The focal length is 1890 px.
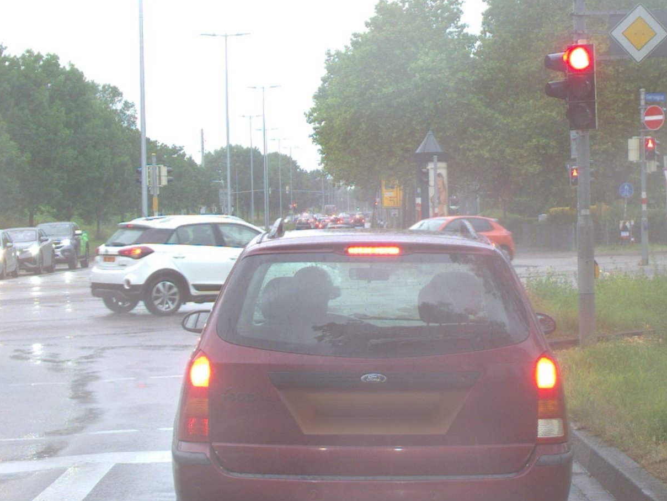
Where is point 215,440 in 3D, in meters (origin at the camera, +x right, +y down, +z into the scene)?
(-0.46, 0.74, 7.43)

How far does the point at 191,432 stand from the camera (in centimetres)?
737

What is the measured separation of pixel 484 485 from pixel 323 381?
2.46ft

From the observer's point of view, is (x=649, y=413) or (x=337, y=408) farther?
(x=649, y=413)

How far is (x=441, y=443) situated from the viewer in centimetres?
727

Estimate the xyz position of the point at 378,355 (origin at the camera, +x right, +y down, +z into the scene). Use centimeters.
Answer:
(17, 40, 733)

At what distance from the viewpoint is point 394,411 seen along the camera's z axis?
7.33 meters

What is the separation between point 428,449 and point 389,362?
0.38 m

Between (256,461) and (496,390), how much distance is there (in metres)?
0.97

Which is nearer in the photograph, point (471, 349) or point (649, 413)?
point (471, 349)

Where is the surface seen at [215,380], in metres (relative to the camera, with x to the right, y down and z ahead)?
(-0.50, 0.54, 7.96)

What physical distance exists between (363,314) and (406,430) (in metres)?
0.48

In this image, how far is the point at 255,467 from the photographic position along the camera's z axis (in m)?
7.41

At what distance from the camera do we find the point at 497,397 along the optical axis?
7308 mm

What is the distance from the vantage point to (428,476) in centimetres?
726

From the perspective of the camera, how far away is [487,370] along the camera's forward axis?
7.30 metres

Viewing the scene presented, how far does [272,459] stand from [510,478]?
3.03 ft

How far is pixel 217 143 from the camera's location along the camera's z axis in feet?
24.1

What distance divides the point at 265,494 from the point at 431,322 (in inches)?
35.9

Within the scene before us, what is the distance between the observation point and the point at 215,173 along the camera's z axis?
7364mm
